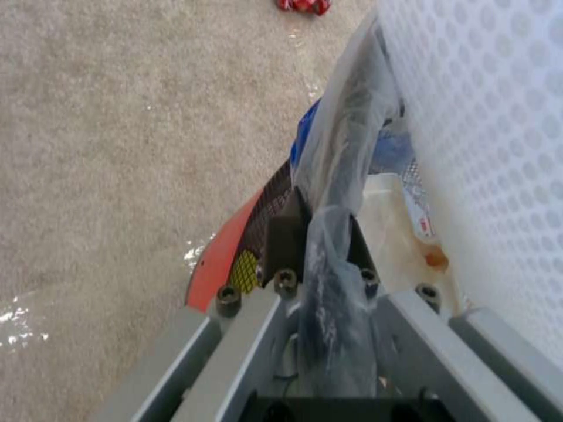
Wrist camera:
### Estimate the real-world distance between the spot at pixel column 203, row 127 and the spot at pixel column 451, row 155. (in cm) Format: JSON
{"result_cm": 39.7}

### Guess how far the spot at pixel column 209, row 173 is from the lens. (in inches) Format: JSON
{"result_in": 17.0}

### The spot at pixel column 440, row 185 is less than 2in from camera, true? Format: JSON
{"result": false}

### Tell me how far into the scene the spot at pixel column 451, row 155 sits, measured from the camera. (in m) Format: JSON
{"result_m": 0.108}

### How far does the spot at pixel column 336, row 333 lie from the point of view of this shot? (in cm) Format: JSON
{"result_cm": 9.1}

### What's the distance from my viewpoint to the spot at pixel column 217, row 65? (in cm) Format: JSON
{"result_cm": 49.8}

